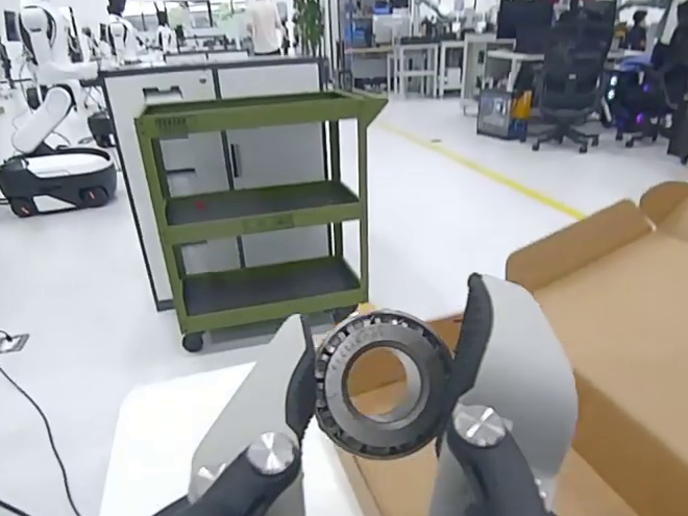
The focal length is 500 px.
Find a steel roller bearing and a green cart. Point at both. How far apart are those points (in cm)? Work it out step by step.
Steel roller bearing: at (400, 432), depth ≈ 12.2 cm
Green cart: at (247, 294), depth ≈ 169.5 cm
Difference in the image plane ≈ 42.5 cm
Depth difference = 169.5 − 12.2 = 157.3 cm
Distance = √(difference in the image plane² + depth difference²) = √(42.5² + 157.3²) = 162.9 cm
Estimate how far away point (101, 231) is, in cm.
262.9
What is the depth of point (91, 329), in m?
1.78
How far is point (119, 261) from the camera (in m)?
2.30
